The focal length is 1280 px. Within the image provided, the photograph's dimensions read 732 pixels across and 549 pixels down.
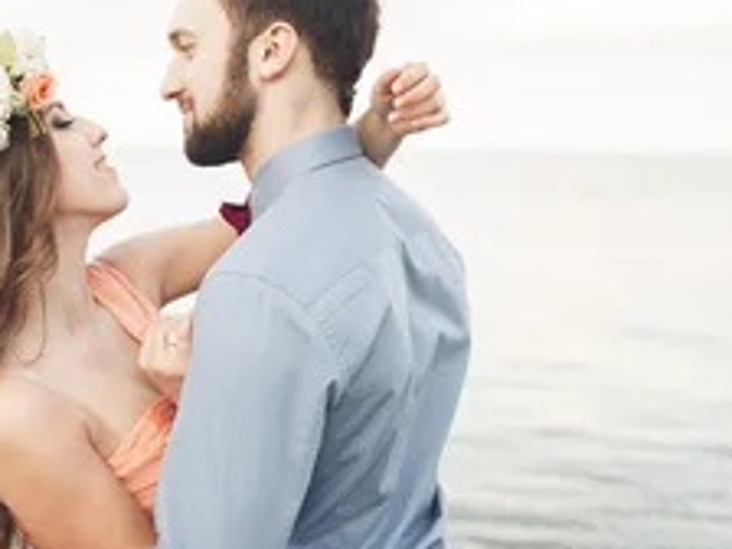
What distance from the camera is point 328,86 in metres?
2.84

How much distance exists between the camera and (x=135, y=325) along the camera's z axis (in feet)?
11.0

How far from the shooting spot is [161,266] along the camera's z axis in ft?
13.0

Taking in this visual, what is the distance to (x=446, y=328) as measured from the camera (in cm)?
279

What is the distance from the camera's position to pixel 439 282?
2.74 m

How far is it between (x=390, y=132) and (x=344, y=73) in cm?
49

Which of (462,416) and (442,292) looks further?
(462,416)

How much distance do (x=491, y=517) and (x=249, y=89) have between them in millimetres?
10875

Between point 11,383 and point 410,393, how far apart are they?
0.92 metres

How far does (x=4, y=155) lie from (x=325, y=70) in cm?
95

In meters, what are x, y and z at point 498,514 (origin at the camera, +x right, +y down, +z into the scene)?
(1.29, 2.42, 13.35)

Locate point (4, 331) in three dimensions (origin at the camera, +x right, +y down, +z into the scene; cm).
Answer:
(-89, 14, 306)

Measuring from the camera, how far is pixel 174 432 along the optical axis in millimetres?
2406

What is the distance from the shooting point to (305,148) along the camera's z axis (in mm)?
2734

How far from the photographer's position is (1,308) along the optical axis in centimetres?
308

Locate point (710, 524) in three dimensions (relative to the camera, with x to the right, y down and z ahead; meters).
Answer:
(3.34, 2.46, 13.41)

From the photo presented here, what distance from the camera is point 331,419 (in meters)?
2.51

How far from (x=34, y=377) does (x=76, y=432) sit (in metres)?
0.23

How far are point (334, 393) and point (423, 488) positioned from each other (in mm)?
461

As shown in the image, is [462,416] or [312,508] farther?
[462,416]
